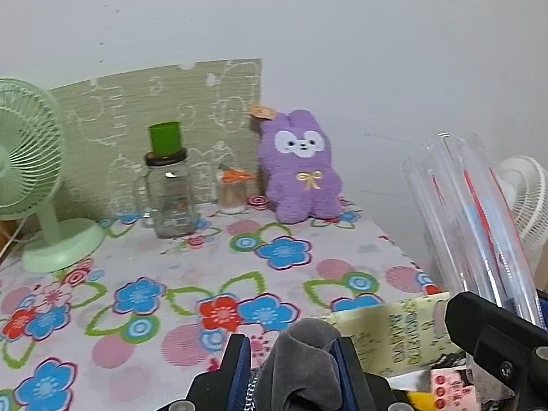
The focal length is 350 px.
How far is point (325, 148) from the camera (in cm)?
61.6
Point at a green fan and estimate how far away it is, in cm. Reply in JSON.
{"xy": [5, 146], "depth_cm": 32.9}
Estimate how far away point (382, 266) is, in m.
0.49
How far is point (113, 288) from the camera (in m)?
0.45
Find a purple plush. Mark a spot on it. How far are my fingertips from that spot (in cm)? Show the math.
Where the fingertips would meet: pixel (287, 346), depth: about 13.1 cm
Purple plush: pixel (294, 148), depth: about 59.3 cm
Forward = object depth - fingertip depth = 59.3 - 13.1 = 46.2 cm
Right of the fingertips: about 1.3 cm
Down from the fingertips: about -22.5 cm
Straight-line distance = sqrt(forward^2 + right^2 + down^2) = sqrt(46.2^2 + 1.3^2 + (-22.5)^2) = 51.4 cm
